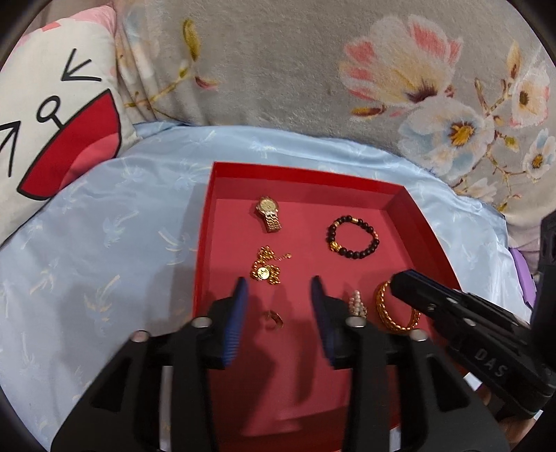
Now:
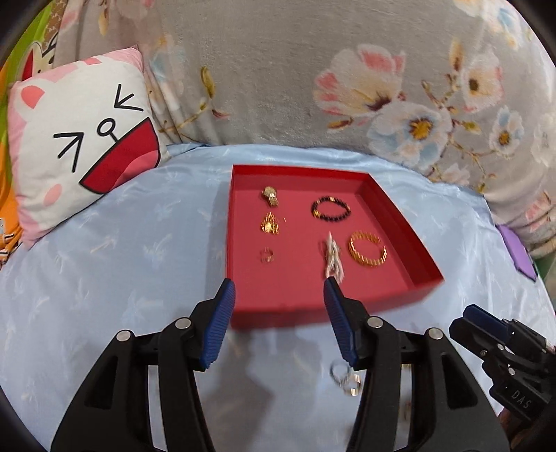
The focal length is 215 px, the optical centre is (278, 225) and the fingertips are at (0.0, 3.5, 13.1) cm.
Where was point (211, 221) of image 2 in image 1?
[177, 252]
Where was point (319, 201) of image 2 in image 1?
[337, 223]
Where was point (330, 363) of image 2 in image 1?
out of view
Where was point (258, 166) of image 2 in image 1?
[252, 165]
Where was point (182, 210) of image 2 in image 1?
[138, 229]
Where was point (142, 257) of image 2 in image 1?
[84, 312]
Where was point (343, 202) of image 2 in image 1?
[369, 225]
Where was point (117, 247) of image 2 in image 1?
[55, 290]
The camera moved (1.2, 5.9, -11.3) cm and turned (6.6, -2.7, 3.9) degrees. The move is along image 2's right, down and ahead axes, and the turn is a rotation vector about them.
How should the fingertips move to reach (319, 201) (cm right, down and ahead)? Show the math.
In image 1: (337, 223)
Lens distortion: small
Corrected for the turn = (337, 223) rotated by (-6.6, 2.7, -3.9) degrees = (349, 244)
Parallax in y = 244 - 201 = 43 px
Pixels from centre = 244 - 225 = 19 px
Depth = (focal length · move down - pixels from centre · move ahead) / parallax = (215 · 5.9 - 19 · (-11.3)) / 43 = (1268.5 - (-214.7)) / 43 = 1483.2 / 43 = 34.5 cm
Right of the camera ≈ 6.7 cm
Down from the camera ≈ -4.0 cm
Offset = (right, down, depth) - fingertips = (6.7, -4.0, 34.5) - (0.0, 3.5, 13.1) = (6.7, -7.5, 21.4) cm
Between the fingers? no
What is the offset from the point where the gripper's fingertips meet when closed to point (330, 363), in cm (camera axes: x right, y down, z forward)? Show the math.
In image 1: out of view, so can't triangulate
Estimated depth ≈ 16.3 cm
Right of the camera ≈ 4.8 cm
Down from the camera ≈ 12.6 cm
Offset = (right, down, depth) - fingertips = (4.8, 12.6, 16.3) - (0.0, 3.5, 13.1) = (4.8, 9.1, 3.2) cm
Between the fingers? no
